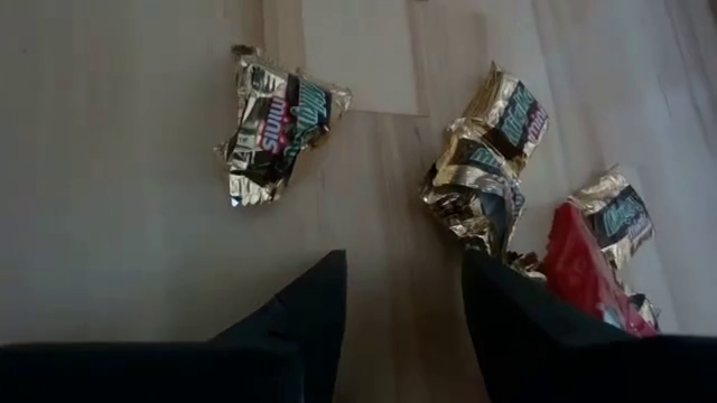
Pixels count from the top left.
(1) Depth to the red packet near column 583, row 269, please. Measure in cm.
Solution: 9.2 cm
(2) How far off is the spot at pixel column 283, row 312 from whoever took this picture in cm?
Solution: 6.8 cm
(3) How far off is the spot at pixel column 638, row 155 from whoever took this picture in cm?
Solution: 17.7 cm
